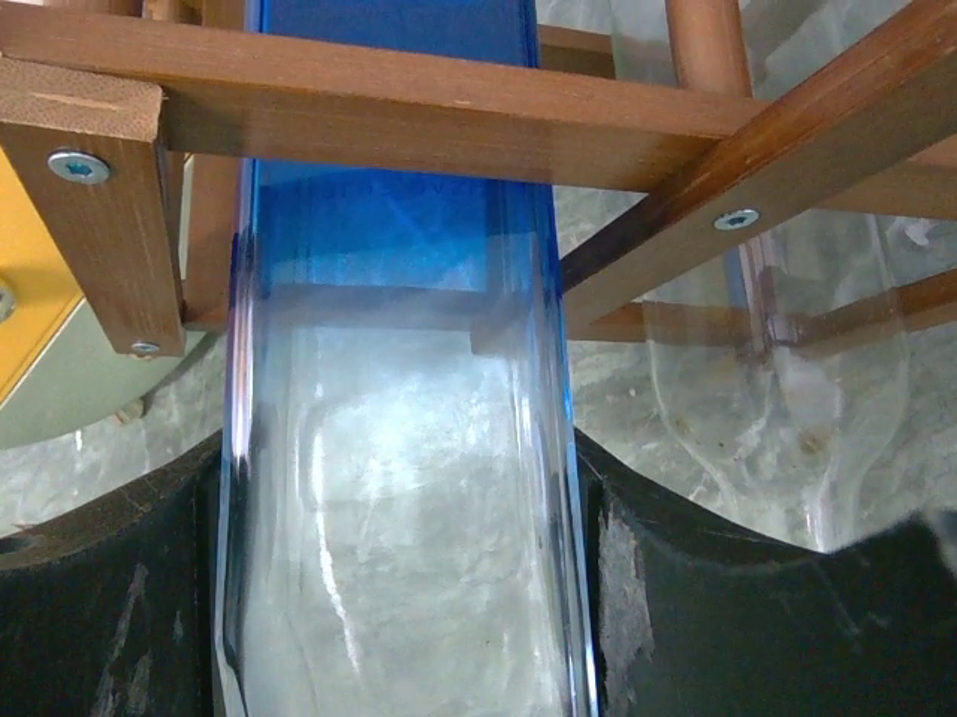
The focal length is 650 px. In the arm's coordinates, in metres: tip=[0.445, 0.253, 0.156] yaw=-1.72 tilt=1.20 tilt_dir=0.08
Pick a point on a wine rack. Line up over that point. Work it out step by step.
Wine rack: at (362, 109)
Where the gripper would land: (414, 436)
Error right in the image ≈ 0.029 m (as if seen from straight overhead; perspective puts the point's pixel left of the landing spot)
Error up in the image ≈ 0.039 m
Image right, in the arm's axes = (cos(yaw), sin(yaw)) = (cos(-1.72), sin(-1.72)) = (-0.149, -0.989)
Image up, in the arm's axes = (-sin(yaw), cos(yaw)) = (0.989, -0.149)
Move = error right × image right + error up × image up = 0.029 × (-0.149, -0.989) + 0.039 × (0.989, -0.149) = (0.034, -0.034) m
New position = tip + move = (0.445, 0.253) + (0.034, -0.034) = (0.479, 0.219) m
Length of the move = √(0.034² + (-0.034)²) = 0.048 m
Lined up already (within 0.02 m)? 0.048 ≥ 0.02, so no
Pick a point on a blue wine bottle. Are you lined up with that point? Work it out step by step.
Blue wine bottle: at (392, 450)
Where the gripper would land: (414, 436)
Error right in the image ≈ 0.016 m (as if seen from straight overhead; perspective puts the point's pixel left of the landing spot)
Error up in the image ≈ -0.008 m
Image right, in the arm's axes = (cos(yaw), sin(yaw)) = (cos(-1.72), sin(-1.72)) = (-0.149, -0.989)
Image up, in the arm's axes = (-sin(yaw), cos(yaw)) = (0.989, -0.149)
Move = error right × image right + error up × image up = 0.016 × (-0.149, -0.989) + (-0.008) × (0.989, -0.149) = (-0.010, -0.015) m
New position = tip + move = (0.445, 0.253) + (-0.010, -0.015) = (0.435, 0.238) m
Length of the move = √((-0.010)² + (-0.015)²) = 0.018 m
Lined up (within 0.02 m)? 0.018 < 0.02, so yes
